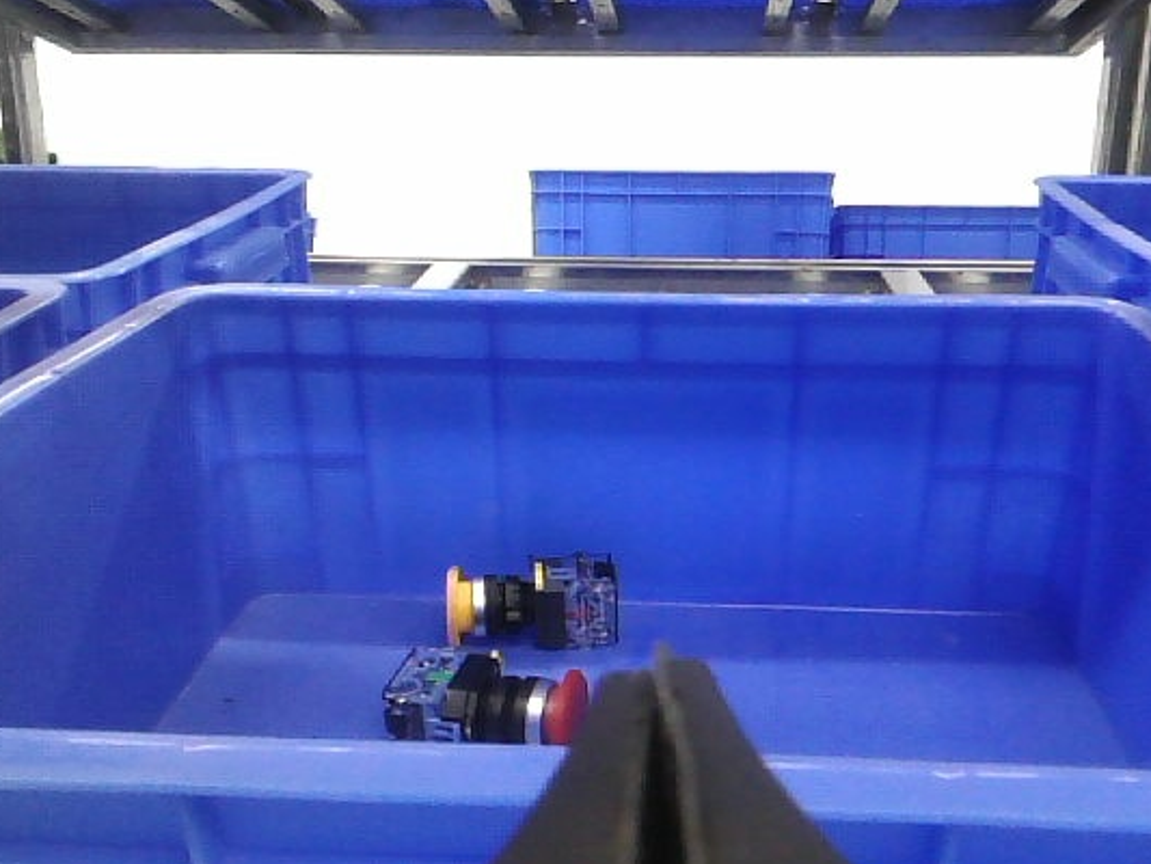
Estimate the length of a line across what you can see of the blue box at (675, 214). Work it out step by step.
Actual size ≈ 42.2 cm
Opposite edges: (534, 213), (829, 216)
Size in pixels = sqrt((829 - 534)^2 + (216 - 213)^2) = 295 px
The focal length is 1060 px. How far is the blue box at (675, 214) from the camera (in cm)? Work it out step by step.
Distance = focal length * actual size / size in pixels = 1060 * 42.2 / 295 = 151.6 cm
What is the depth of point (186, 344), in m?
0.473
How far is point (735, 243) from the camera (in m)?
1.518
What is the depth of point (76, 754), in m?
0.197
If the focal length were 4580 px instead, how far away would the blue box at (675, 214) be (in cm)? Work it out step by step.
Distance = focal length * actual size / size in pixels = 4580 * 42.2 / 295 = 655.2 cm
